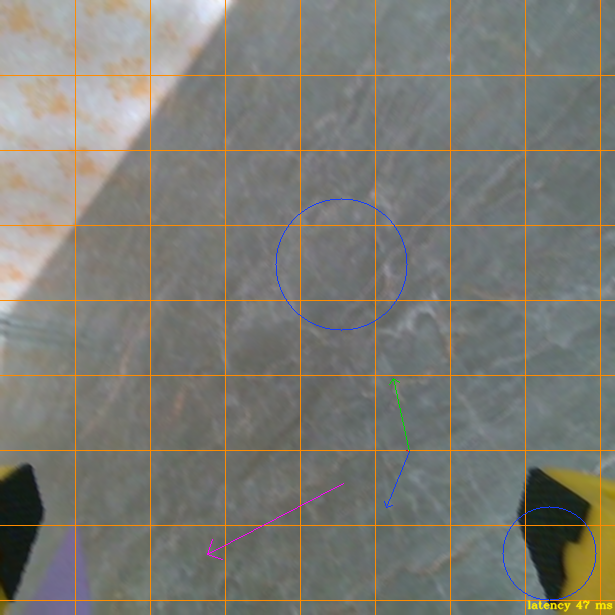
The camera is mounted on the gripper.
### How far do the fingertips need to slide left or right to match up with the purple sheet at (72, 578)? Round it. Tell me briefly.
18 cm to the left or so.

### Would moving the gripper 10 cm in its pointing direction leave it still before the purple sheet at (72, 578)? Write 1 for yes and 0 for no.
1

